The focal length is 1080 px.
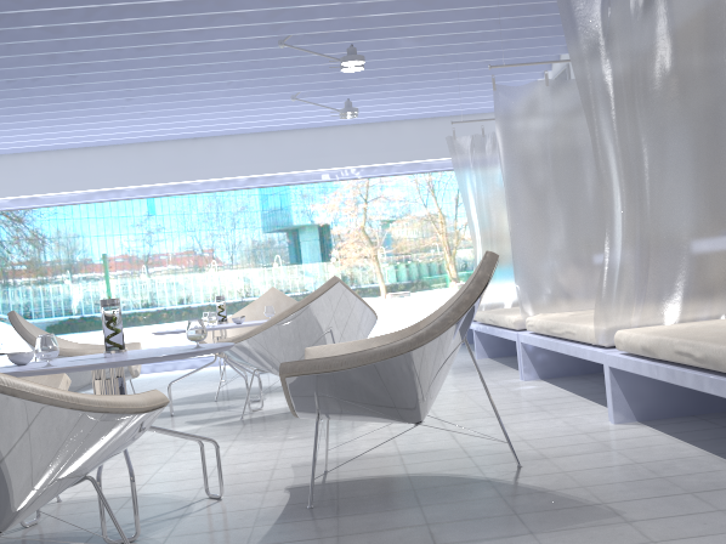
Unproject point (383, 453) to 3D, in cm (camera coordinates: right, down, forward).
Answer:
(8, 73, 434)

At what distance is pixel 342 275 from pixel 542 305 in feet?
22.8

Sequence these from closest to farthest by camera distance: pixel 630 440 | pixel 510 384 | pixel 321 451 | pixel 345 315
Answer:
pixel 630 440 < pixel 321 451 < pixel 345 315 < pixel 510 384

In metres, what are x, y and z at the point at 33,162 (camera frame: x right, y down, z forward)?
(-3.44, -1.14, 11.64)

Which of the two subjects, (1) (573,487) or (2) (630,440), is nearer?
(1) (573,487)

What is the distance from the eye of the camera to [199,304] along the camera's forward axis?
13424 mm

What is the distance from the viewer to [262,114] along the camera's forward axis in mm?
10621

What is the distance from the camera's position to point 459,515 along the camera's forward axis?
3.03 metres

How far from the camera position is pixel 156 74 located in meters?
8.51

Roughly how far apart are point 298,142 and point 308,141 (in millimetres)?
117

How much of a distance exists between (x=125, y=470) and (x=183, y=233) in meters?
8.95

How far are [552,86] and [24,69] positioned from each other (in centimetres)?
392

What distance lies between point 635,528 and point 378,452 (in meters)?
1.85

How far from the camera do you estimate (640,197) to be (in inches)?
178

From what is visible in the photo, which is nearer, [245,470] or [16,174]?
[245,470]

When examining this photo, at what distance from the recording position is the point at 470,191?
893cm

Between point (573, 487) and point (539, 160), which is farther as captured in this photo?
point (539, 160)

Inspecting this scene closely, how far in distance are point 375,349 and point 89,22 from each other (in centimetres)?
425

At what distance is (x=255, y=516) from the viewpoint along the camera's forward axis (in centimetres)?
335

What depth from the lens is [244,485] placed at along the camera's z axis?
3.95 m

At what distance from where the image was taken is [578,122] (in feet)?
22.2

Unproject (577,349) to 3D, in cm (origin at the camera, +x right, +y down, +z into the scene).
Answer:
(102, 37, 504)

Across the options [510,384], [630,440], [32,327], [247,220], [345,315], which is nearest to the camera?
[630,440]
